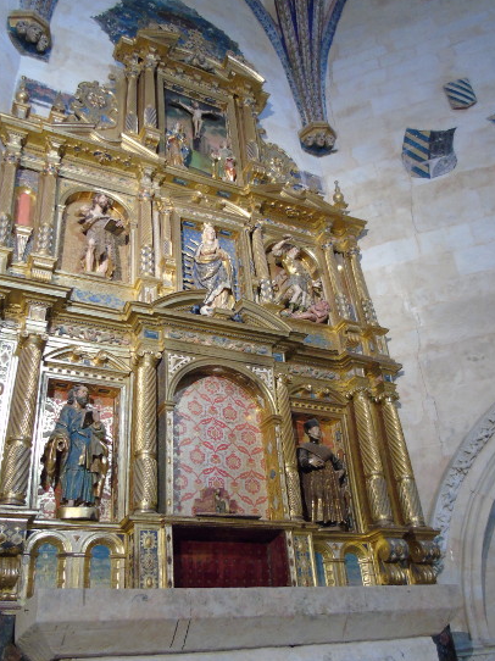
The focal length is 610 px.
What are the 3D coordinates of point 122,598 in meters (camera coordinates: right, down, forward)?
(-0.48, 1.03, 2.33)

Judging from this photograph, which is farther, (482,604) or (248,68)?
(248,68)

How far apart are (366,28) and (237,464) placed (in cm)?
992

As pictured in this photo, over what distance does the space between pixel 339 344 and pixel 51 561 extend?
4.85 metres

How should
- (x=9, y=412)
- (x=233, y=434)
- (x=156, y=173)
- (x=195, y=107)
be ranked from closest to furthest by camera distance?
(x=9, y=412)
(x=233, y=434)
(x=156, y=173)
(x=195, y=107)

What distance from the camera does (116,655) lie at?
230 cm

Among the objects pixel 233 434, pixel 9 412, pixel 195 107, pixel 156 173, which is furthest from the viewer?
pixel 195 107

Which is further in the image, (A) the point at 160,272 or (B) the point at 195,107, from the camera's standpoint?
(B) the point at 195,107

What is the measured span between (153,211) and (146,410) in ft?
10.5

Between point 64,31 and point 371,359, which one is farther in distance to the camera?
point 64,31

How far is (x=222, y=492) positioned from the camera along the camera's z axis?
256 inches

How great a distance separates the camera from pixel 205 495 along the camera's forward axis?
639 centimetres

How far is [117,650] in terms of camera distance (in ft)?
7.53

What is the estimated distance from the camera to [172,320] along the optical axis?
23.8 ft

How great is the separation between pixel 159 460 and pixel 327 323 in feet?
11.8

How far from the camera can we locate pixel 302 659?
2493 millimetres

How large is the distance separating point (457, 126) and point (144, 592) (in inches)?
399

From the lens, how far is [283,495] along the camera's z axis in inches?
261

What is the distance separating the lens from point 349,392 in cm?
817

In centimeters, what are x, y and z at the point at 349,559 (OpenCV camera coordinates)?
(117, 262, 692)

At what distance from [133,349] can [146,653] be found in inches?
196

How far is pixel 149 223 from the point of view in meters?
8.36

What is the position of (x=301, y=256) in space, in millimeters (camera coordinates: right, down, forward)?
(854, -1157, 9745)
